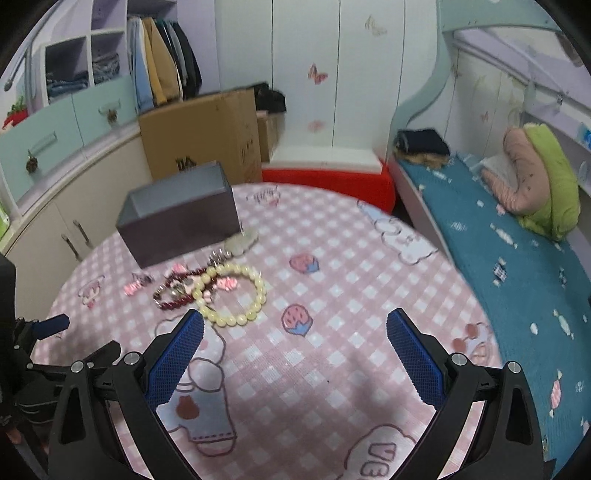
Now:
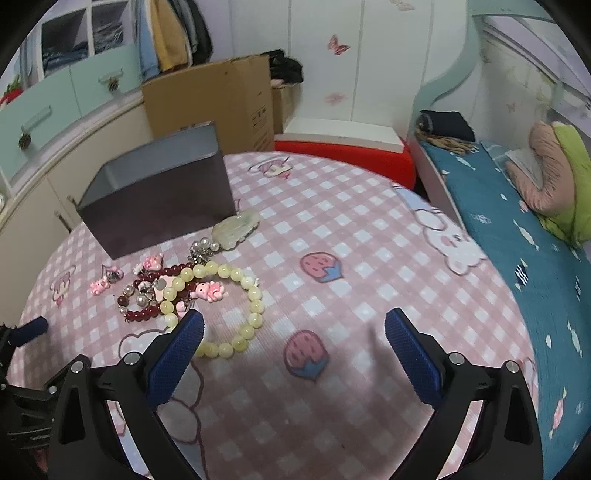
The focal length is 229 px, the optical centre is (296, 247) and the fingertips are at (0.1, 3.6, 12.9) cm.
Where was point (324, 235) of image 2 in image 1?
[306, 243]
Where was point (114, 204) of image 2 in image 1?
[142, 227]
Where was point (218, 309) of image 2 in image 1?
[234, 295]
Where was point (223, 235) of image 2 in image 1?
[233, 246]
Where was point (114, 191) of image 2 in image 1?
[140, 217]
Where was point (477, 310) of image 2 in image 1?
[426, 288]
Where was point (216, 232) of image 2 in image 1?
[227, 244]
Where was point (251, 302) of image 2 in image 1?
[257, 288]
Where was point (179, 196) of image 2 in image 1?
[199, 219]
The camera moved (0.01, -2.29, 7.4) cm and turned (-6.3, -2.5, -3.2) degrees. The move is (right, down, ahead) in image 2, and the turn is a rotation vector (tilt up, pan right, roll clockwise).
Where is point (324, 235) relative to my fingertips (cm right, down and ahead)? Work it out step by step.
Match in image 1: (306, 243)
Lens distortion: small
Without the rotation = (306, 243) rotated by (6.3, 2.5, 3.2) degrees = (317, 218)
Shift in y = 218 - 235 = -17 px
Pixels from centre = 218 - 247 = -29 px
Depth = (focal length * move down - pixels from centre * move ahead) / shift = (229 * (-2.29) - (-29) * 7.4) / (-17) = (-524.41 - (-214.6)) / (-17) = -309.81 / (-17) = 18.2 cm
Right of the camera = (x - centre x) * depth / focal length = (324 - 296) * 18.2 / 229 = 2.2 cm
Down from the camera = (y - centre y) * depth / focal length = (235 - 247) * 18.2 / 229 = -1.0 cm
From the fingertips = (right, down, depth) - fingertips = (2.2, -1.0, 18.2) - (0.1, 3.6, 12.9) = (2.1, -4.6, 5.3) cm
Between the fingers? no
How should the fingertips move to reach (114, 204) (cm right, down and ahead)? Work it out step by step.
Match in image 1: (142, 227)
Lens distortion: too large to triangulate
Depth ~ 14.3 cm
Right of the camera ~ -15.1 cm
Down from the camera ~ -3.5 cm
From the fingertips = (right, down, depth) - fingertips = (-15.1, -3.5, 14.3) - (0.1, 3.6, 12.9) = (-15.2, -7.1, 1.4) cm
Between the fingers? no
